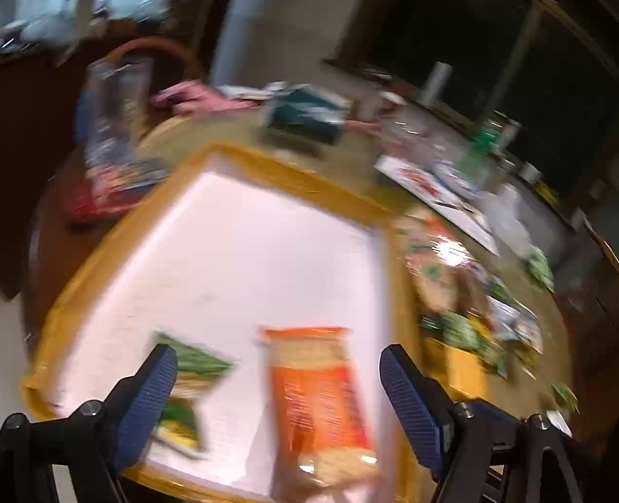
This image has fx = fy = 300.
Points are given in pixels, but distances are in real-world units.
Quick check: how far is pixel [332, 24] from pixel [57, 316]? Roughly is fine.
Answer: 182 cm.
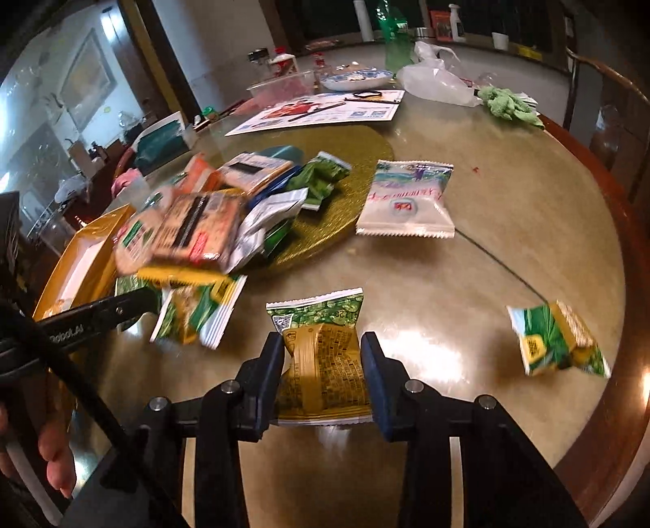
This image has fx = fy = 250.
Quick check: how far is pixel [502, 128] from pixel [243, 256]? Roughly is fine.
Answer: 41 cm.
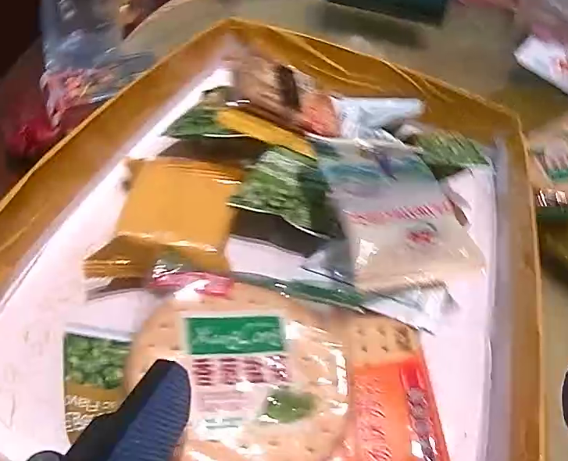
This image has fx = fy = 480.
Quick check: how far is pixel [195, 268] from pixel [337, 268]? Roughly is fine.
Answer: 7 cm.
